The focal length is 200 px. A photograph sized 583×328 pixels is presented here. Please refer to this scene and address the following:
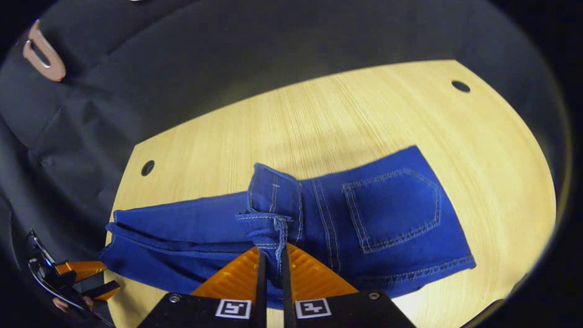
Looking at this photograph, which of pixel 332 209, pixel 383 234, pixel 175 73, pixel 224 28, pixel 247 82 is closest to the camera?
pixel 383 234

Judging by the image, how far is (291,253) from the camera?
127 millimetres

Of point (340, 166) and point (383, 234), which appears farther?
point (340, 166)

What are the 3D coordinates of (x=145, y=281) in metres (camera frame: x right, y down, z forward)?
(-0.243, 0.236, 0.212)

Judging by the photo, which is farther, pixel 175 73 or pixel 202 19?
pixel 175 73

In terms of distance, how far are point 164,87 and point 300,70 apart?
313 millimetres

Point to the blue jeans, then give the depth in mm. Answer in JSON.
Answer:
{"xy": [392, 206], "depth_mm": 209}

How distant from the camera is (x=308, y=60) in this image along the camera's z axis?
37.3 cm

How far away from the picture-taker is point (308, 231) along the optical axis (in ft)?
0.70

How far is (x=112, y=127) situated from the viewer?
408 mm

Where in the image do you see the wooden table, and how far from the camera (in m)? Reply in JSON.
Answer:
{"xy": [342, 114], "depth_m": 0.353}

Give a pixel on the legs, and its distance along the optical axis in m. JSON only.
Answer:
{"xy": [169, 233], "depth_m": 0.273}

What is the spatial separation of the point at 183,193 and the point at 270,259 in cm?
28.9

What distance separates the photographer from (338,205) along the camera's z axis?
0.746ft

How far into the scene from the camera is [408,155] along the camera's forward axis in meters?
0.25

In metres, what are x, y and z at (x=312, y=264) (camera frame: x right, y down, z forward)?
(0.015, 0.073, 0.111)

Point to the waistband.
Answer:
(274, 216)

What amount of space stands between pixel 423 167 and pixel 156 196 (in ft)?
1.64

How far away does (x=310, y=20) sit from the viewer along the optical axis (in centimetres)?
27.6

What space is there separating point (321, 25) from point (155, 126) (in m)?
0.51

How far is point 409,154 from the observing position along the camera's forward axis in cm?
25.2
